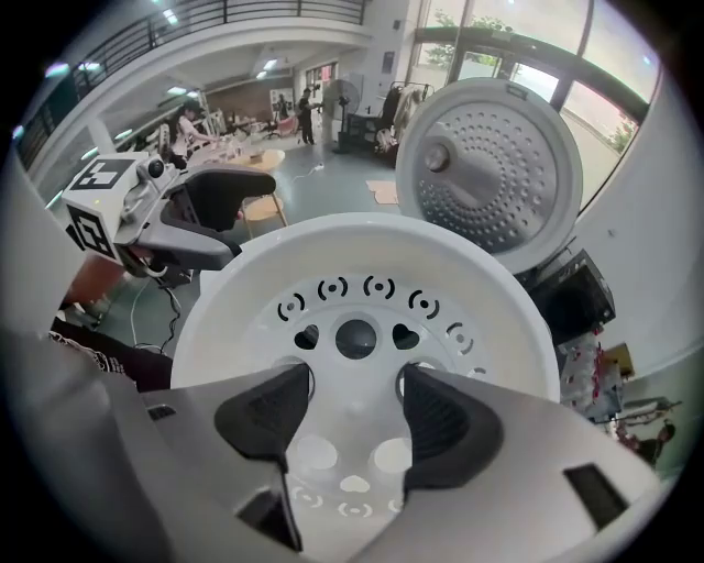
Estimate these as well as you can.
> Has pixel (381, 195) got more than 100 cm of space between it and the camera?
yes
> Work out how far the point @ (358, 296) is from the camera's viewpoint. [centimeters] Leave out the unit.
10.4
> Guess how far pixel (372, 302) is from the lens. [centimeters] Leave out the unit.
10.4
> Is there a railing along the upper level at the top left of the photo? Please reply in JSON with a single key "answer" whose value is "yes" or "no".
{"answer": "yes"}
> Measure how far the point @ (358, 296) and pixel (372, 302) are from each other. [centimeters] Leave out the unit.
1.0
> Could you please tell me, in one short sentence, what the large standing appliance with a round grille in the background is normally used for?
It is a fan, used for moving air to keep people cool.
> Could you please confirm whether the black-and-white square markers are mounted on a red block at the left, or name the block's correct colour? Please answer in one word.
White
